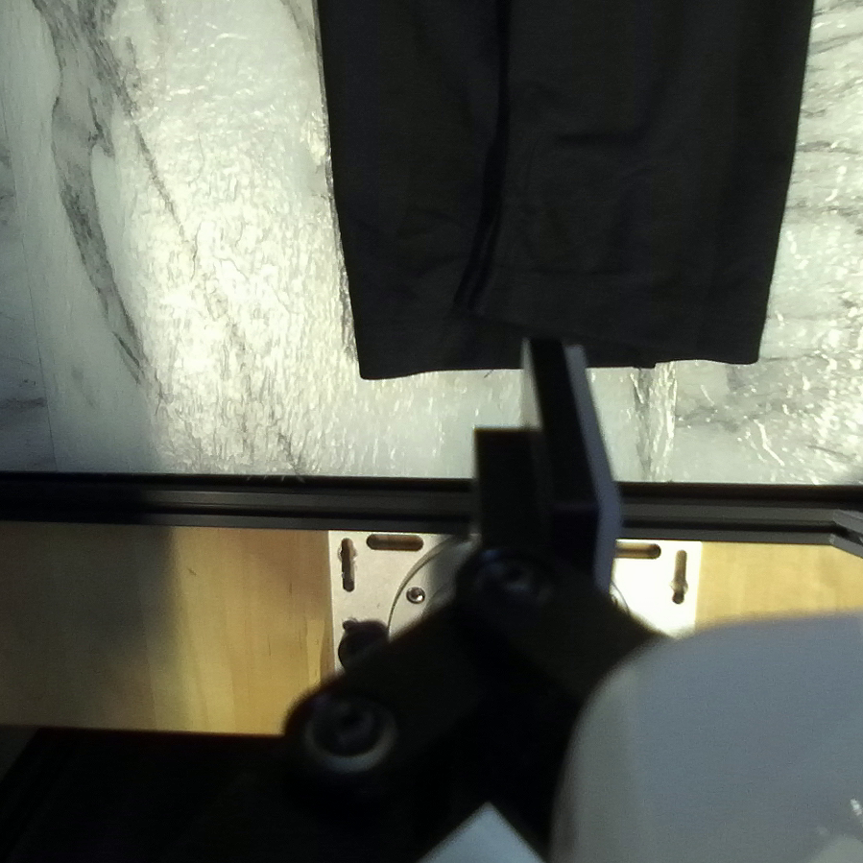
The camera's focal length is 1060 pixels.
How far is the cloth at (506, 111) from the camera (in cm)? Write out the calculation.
Real span ~ 19.9 cm
Edge pixels: (327, 111), (797, 111)
Span in pixels = 797 - 327 = 470 px
Distance = focal length * real span / span in pixels = 1060 * 19.9 / 470 = 44.9 cm
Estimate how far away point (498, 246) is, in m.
0.47
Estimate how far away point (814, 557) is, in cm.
51.5
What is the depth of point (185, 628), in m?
0.57
